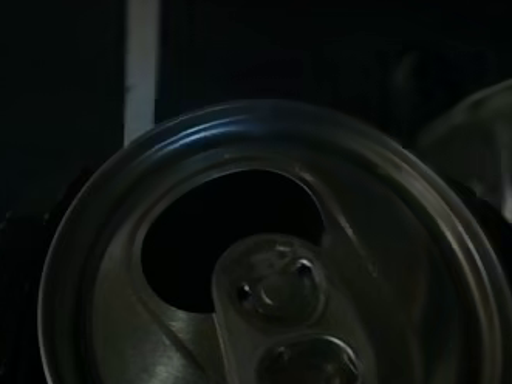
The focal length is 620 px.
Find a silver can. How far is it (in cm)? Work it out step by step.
Pixel: (277, 313)
Edges: (39, 299), (510, 295)
Apparent size = √((510 − 39)² + (299 − 295)²) = 471 px
Physical size ≈ 5.8 cm
Distance from the camera = focal length × physical size / apparent size = 620 × 5.8 / 471 = 7.6 cm
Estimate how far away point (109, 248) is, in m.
0.082
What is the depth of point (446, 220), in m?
0.079
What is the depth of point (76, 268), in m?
0.080
